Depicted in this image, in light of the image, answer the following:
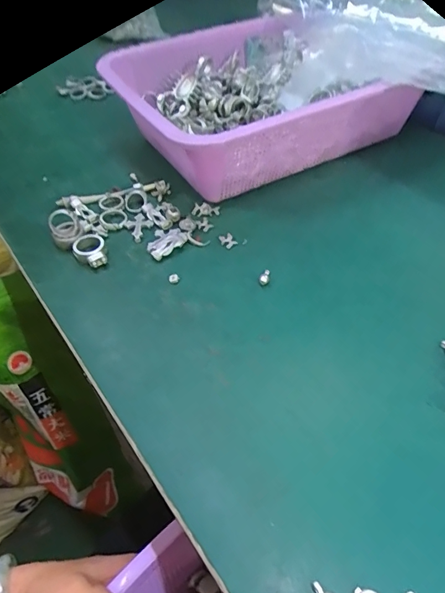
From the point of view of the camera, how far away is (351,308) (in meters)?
0.306

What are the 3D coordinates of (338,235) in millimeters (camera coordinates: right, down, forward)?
(98, -52, 355)

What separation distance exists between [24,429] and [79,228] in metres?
0.464

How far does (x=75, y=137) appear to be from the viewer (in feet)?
1.512

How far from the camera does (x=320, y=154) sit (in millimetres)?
418

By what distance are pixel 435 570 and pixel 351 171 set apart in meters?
0.348

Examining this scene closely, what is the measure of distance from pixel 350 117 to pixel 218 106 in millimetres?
147

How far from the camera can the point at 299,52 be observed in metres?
0.487

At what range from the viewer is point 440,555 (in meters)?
0.201

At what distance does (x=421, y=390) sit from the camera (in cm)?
26.1

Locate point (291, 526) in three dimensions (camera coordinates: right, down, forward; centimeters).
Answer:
(3.6, 11.8, 21.4)

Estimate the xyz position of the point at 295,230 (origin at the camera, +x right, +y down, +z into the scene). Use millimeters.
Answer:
(63, -57, 363)

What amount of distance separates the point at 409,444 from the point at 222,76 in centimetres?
42.5

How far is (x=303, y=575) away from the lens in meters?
0.197

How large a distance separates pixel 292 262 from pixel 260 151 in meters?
0.102

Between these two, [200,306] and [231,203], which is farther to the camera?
[231,203]

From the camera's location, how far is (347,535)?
0.209 meters

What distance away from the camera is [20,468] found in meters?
0.733

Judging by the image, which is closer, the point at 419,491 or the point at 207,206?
the point at 419,491

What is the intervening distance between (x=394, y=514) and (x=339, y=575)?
0.142 feet

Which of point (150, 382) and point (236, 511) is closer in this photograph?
point (236, 511)

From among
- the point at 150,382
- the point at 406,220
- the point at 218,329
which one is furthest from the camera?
the point at 406,220

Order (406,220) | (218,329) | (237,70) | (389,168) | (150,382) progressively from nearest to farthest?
1. (150,382)
2. (218,329)
3. (406,220)
4. (389,168)
5. (237,70)
